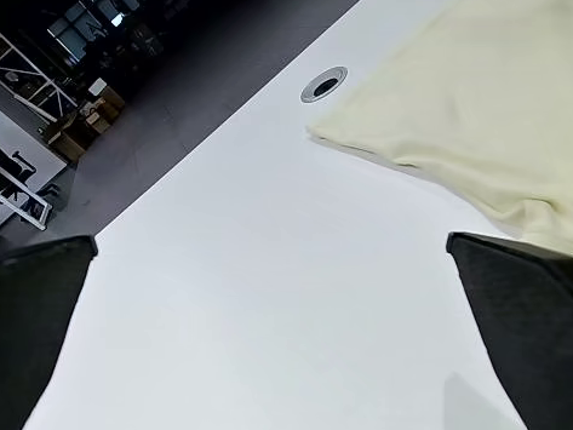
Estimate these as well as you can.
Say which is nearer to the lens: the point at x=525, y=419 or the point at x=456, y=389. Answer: The point at x=525, y=419.
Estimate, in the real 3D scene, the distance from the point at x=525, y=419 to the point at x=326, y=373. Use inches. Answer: About 6.0 inches.
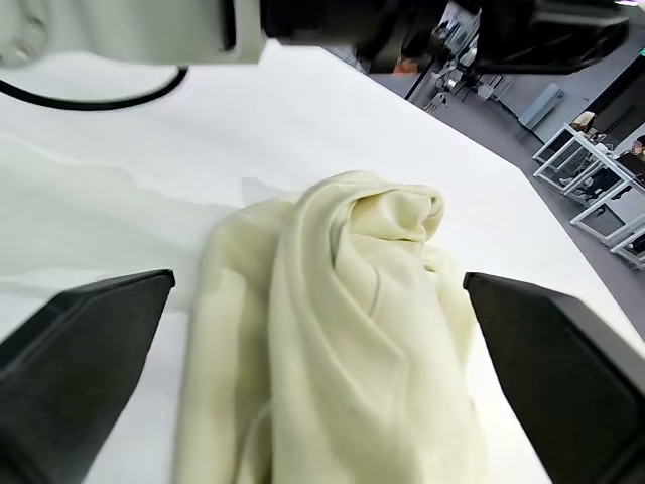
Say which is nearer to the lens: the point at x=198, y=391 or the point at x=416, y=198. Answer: The point at x=198, y=391.
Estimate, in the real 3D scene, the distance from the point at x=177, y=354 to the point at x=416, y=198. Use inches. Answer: About 5.5 inches.
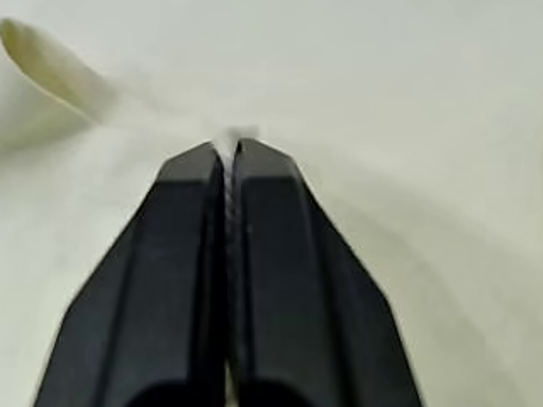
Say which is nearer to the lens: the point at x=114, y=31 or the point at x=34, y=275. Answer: The point at x=34, y=275.
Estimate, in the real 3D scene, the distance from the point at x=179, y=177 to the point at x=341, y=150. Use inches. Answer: About 2.1 inches.
